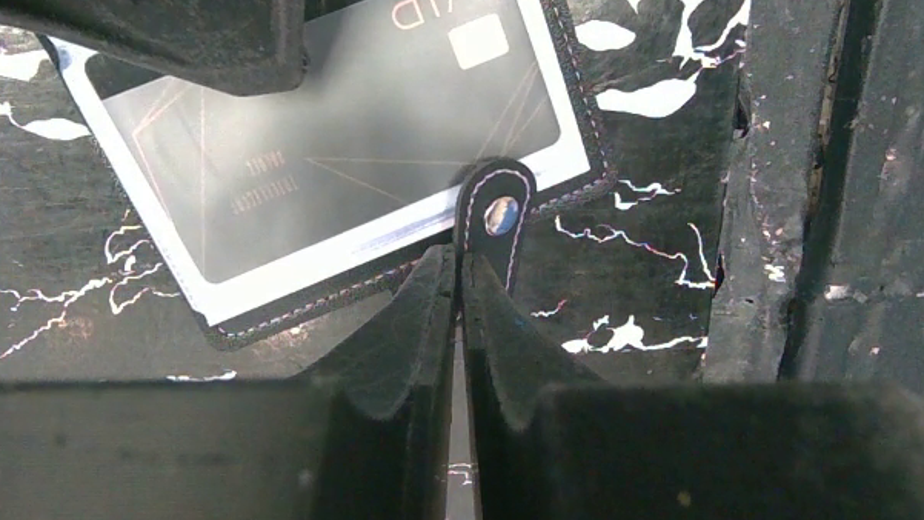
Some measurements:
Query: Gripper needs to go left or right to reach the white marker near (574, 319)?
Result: This image doesn't seem to have a white marker in it.
Query: Locate the card holder with one point.
Result: (351, 119)
